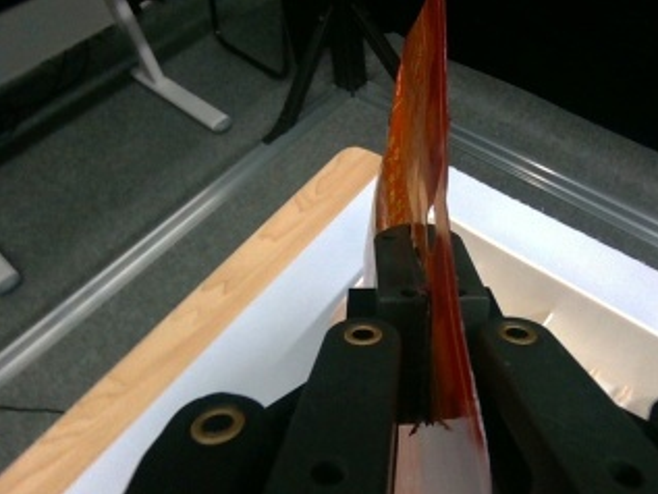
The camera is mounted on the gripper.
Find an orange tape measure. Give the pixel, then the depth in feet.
orange tape measure not visible
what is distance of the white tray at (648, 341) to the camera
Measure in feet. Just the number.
0.9
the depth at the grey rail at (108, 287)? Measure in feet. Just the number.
4.0
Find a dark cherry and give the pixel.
no dark cherry in this image
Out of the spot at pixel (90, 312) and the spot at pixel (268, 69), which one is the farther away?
spot at pixel (268, 69)
